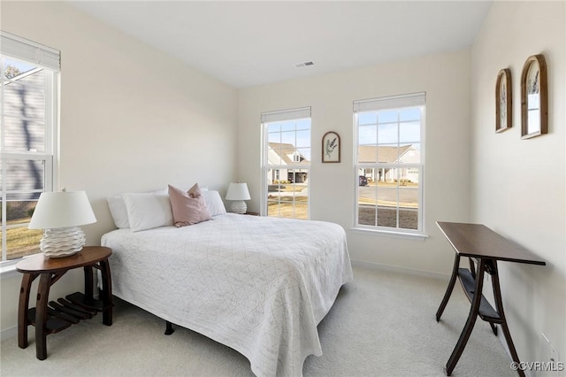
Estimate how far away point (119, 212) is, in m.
2.551
